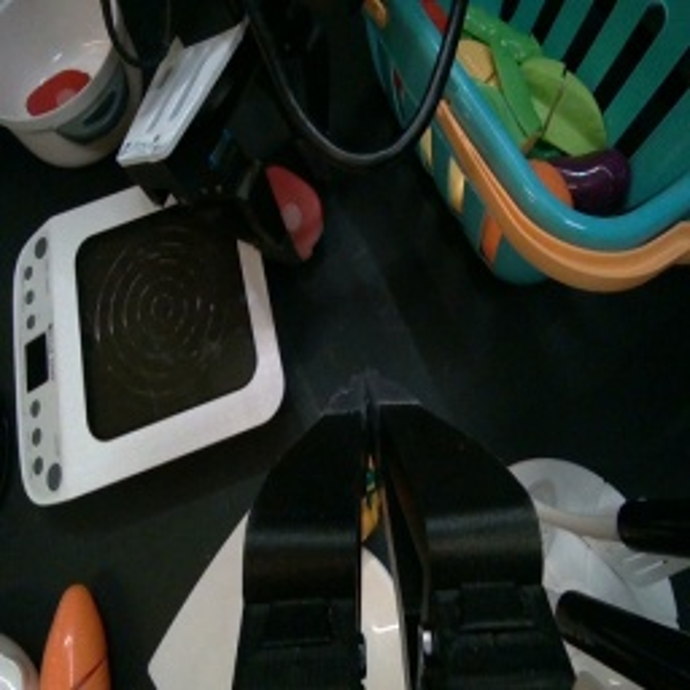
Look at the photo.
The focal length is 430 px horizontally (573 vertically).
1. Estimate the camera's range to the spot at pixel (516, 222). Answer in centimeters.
Around 18.6 centimeters
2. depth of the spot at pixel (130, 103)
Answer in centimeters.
Around 32.2 centimeters
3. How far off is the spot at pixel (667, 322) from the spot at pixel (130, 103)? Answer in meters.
Around 0.411 meters
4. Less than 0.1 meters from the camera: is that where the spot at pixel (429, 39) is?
No
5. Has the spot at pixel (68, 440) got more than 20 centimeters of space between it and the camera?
Yes
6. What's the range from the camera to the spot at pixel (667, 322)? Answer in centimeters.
Around 29.3 centimeters
